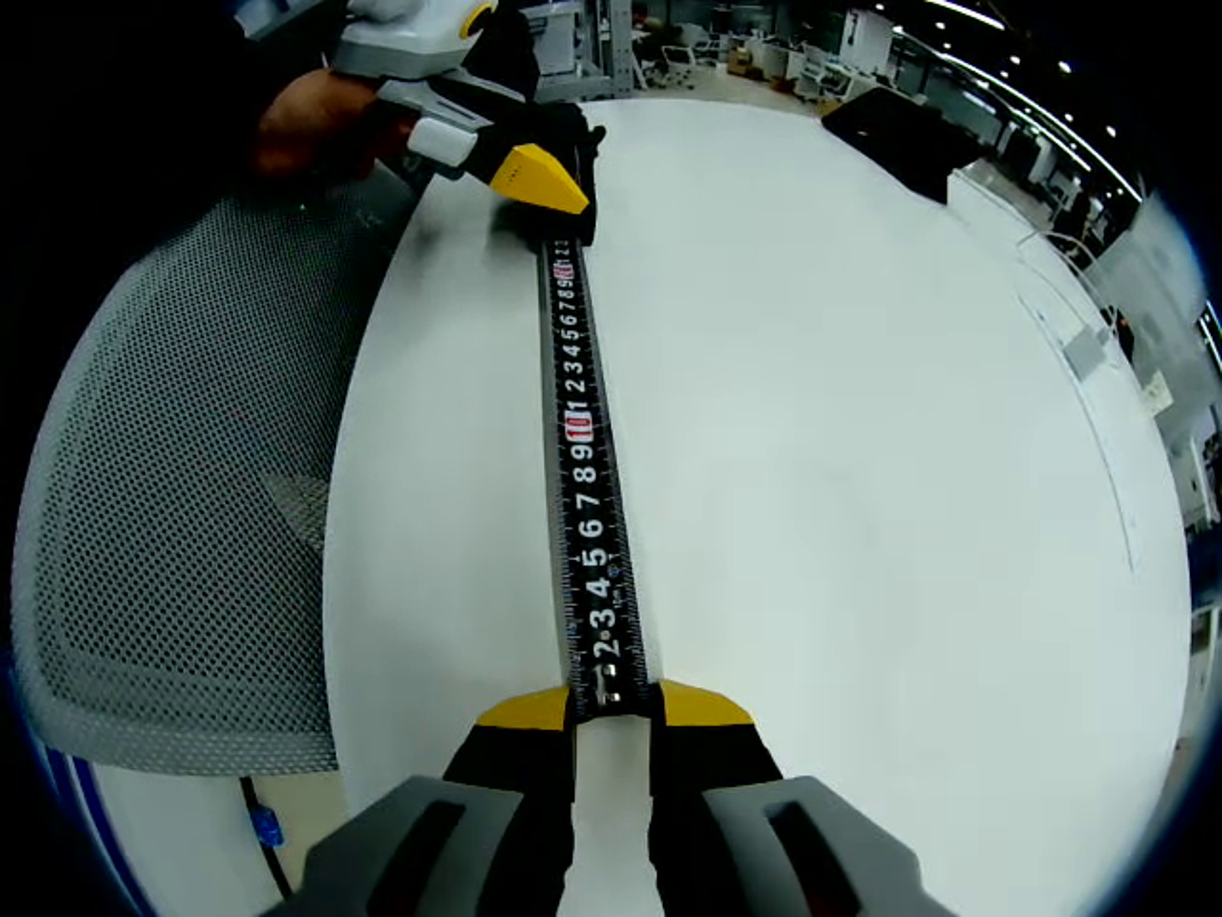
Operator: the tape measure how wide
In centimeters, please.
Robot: My estimate is 2.5 cm.
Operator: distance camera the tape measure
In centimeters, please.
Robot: The tape measure sits about 12.8 cm away.
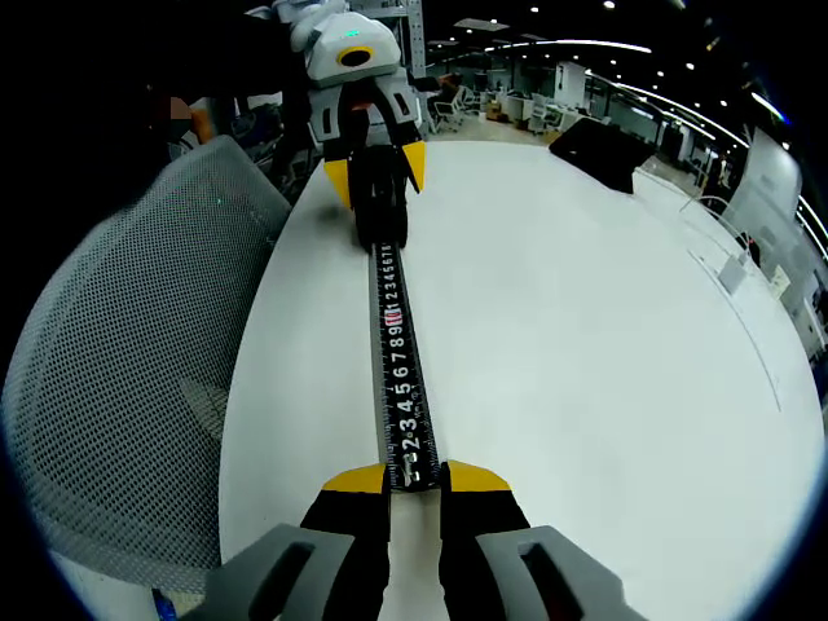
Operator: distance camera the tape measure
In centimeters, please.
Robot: The tape measure sits about 13.1 cm away.
